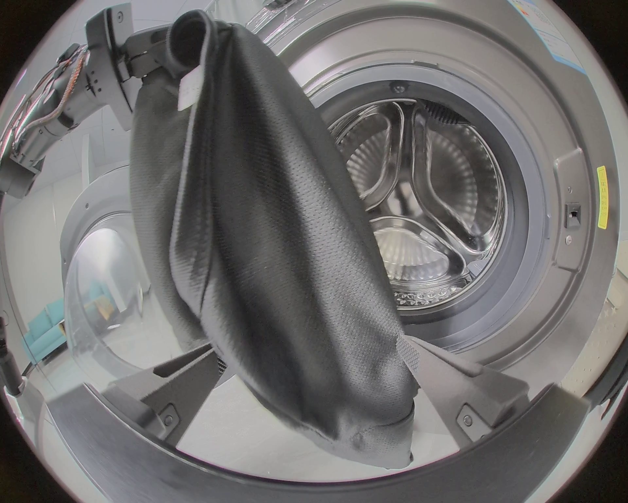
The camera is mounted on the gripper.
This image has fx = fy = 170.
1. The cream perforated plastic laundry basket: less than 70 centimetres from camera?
I don't see the cream perforated plastic laundry basket anywhere in the frame.
2. What distance separates the drum from the camera? Reply in plain English.
Close to 35.5 centimetres.
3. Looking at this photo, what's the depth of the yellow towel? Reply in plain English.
I don't see the yellow towel anywhere in the frame.
